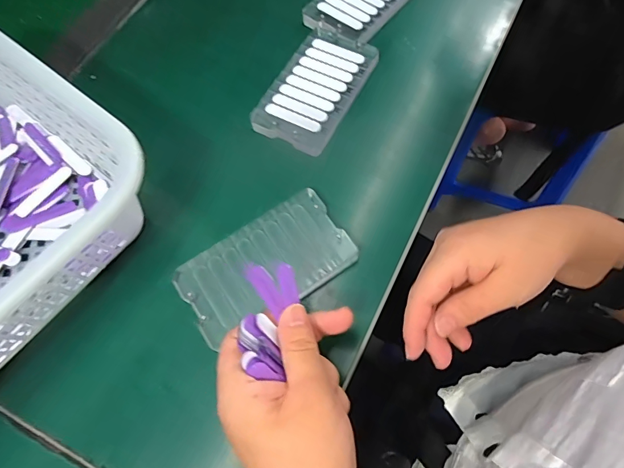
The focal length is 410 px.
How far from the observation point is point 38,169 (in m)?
0.34

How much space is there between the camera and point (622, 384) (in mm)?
200

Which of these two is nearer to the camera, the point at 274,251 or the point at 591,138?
the point at 274,251

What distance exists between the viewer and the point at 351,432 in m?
0.21

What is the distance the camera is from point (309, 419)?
0.661 ft

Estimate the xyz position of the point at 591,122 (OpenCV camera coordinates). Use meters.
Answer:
(0.447, -0.178, 0.616)

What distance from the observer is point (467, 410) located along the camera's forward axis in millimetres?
365

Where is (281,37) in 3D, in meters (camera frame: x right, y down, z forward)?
(-0.029, -0.194, 0.407)

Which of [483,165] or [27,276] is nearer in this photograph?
[27,276]

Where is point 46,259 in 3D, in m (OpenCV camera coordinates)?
(-0.152, 0.015, 0.247)

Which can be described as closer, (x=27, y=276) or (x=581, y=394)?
(x=581, y=394)

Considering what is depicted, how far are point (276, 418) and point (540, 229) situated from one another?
192 millimetres

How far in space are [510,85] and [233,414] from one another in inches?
23.84

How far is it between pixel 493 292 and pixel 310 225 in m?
0.14

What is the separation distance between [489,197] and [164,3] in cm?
75.3

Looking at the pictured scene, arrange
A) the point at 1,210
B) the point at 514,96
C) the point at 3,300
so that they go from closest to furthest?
the point at 3,300
the point at 1,210
the point at 514,96

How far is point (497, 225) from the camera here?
0.26 metres

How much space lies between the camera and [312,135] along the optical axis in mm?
336

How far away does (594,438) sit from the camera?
192mm

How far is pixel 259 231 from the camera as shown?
30.6 cm

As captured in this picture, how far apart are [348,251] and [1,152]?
0.29 meters

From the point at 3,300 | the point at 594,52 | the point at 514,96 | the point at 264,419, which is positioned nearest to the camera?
the point at 264,419

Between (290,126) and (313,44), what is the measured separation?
0.300 feet
